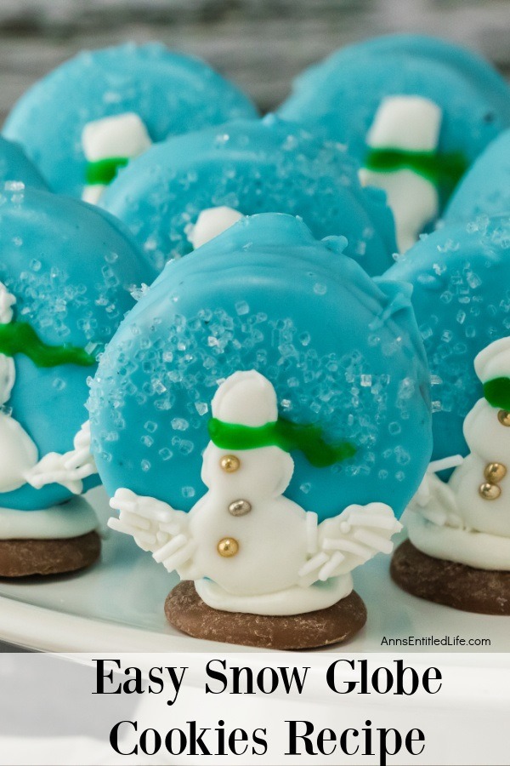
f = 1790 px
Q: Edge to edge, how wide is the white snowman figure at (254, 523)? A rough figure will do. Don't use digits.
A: four centimetres
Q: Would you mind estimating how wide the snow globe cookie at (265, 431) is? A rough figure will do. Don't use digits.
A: five centimetres
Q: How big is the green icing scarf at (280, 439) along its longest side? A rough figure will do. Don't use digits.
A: two centimetres
